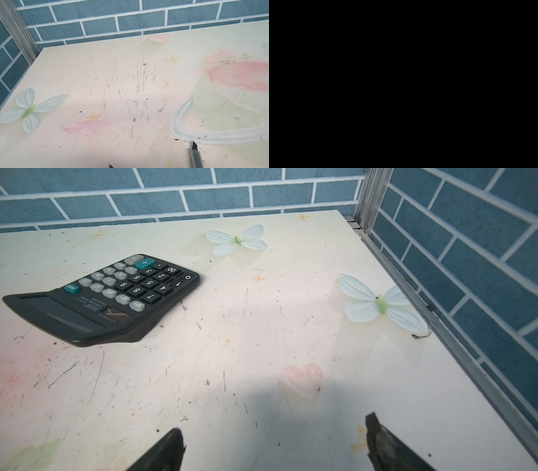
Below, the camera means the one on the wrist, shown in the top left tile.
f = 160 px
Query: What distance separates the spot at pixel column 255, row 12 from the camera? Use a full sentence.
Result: The estimated depth of the spot at pixel column 255, row 12 from the camera is 0.417 metres.
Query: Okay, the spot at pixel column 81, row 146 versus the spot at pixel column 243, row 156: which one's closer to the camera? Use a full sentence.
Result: Weighing the spot at pixel column 81, row 146 against the spot at pixel column 243, row 156 for camera distance, the nearer is the spot at pixel column 243, row 156.
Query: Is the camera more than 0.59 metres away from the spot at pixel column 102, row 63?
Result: No.
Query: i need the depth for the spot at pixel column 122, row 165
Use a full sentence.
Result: The distance between the lens and the spot at pixel column 122, row 165 is 0.182 metres.
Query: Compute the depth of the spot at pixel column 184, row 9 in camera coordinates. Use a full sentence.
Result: Looking through the camera, the spot at pixel column 184, row 9 is about 0.410 metres away.
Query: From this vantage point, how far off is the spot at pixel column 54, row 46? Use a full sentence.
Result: In camera coordinates, the spot at pixel column 54, row 46 has a depth of 0.461 metres.
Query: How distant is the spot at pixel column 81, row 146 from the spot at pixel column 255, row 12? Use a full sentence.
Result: Taking depth into account, the spot at pixel column 255, row 12 and the spot at pixel column 81, row 146 are 0.487 metres apart.
